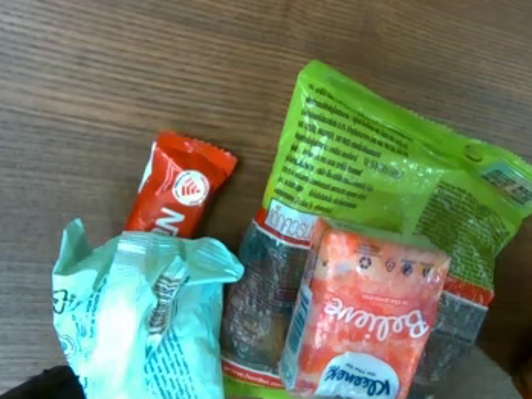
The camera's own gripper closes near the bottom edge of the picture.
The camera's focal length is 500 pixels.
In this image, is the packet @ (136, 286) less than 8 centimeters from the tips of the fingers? Nope.
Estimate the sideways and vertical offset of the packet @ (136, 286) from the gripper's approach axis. 7.0 centimeters left, 2.8 centimeters down.
